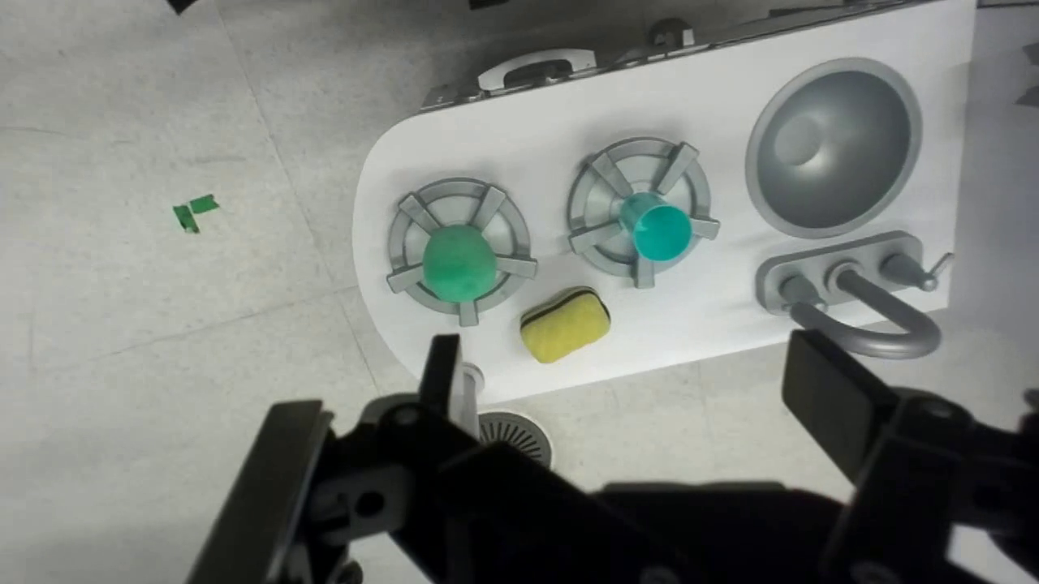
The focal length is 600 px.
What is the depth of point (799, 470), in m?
1.269
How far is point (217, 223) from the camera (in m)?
0.979
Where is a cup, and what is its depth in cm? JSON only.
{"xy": [657, 227], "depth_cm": 47.3}
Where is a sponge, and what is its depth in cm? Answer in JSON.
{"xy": [565, 324], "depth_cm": 56.1}
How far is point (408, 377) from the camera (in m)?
1.119
